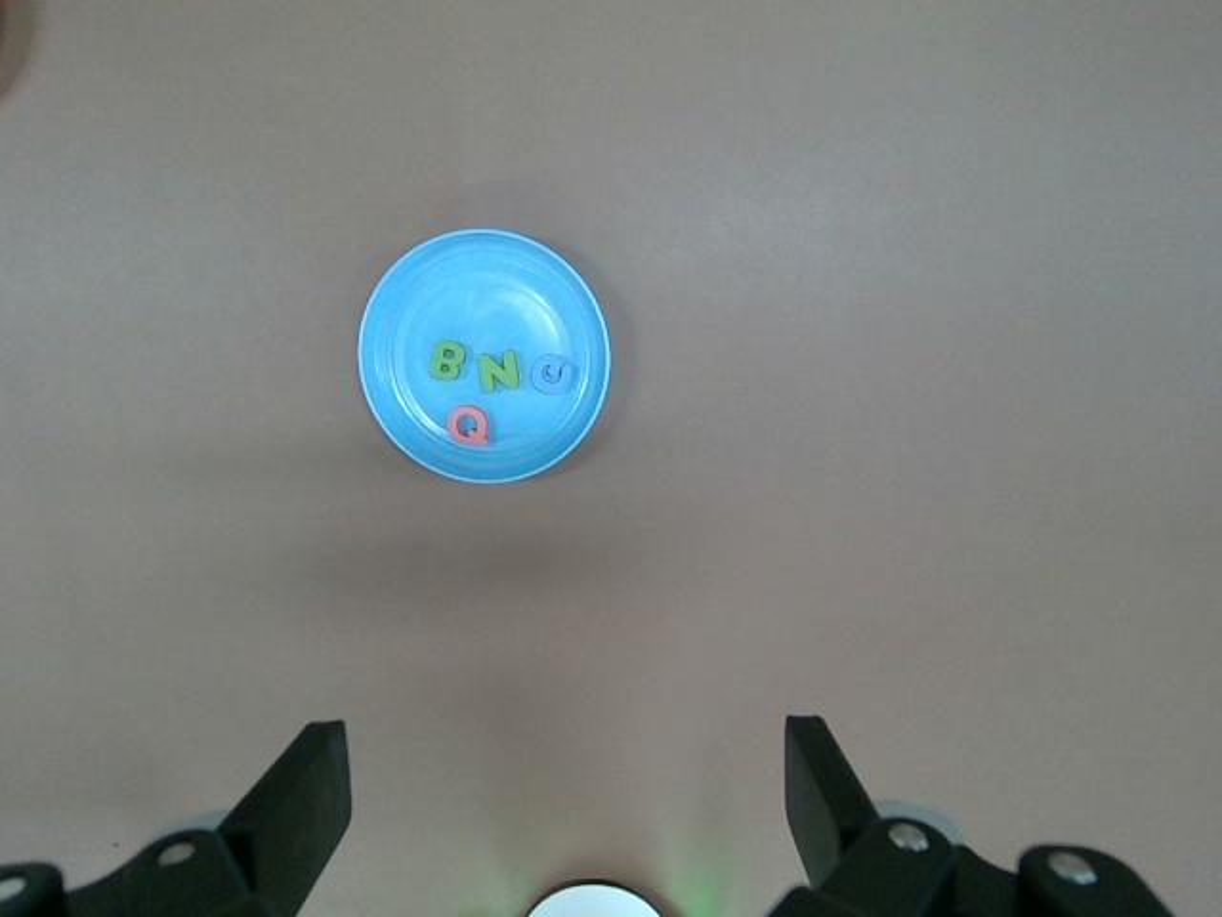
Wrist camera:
Could you work out how the green letter at (447, 354) must move to reach the blue plate at (485, 348), in terms of the camera's left/right, up/down and forward/back?
Right: 3.1 cm, up: 0.5 cm, forward: 0.2 cm.
if the fingers only open to 10 cm, is the blue plate at (485, 348) narrow enough for them? (Y/N)
N.
